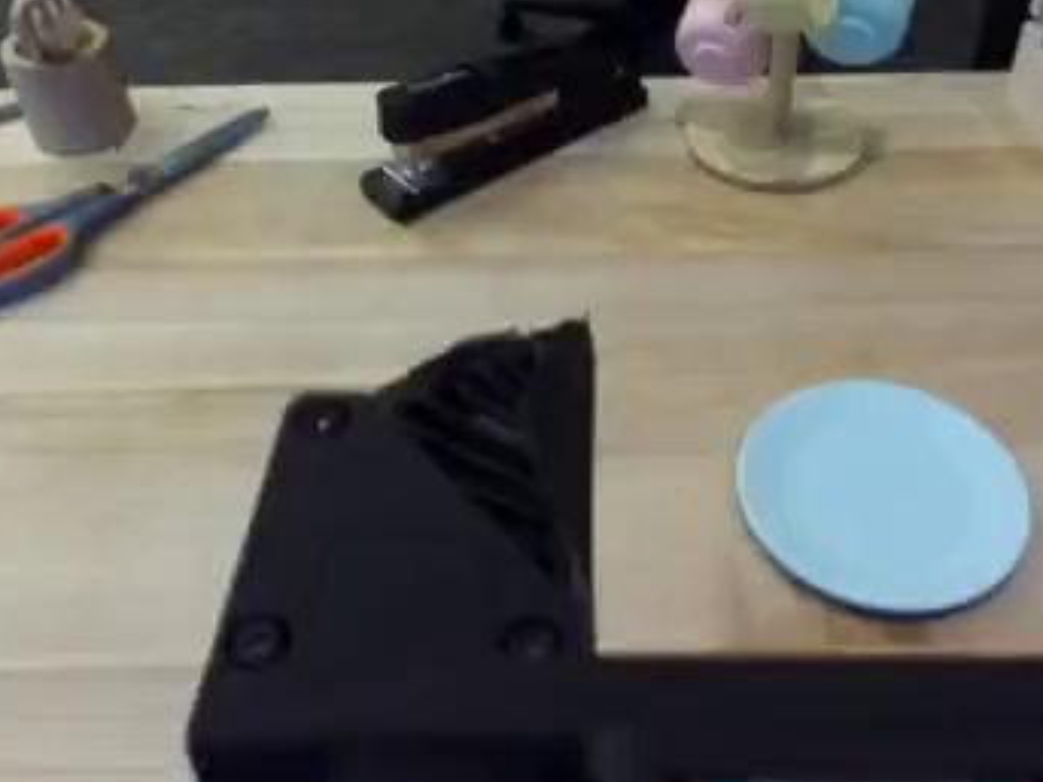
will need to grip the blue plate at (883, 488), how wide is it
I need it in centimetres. 11.3 cm.
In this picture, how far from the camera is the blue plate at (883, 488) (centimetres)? 44.6 cm.
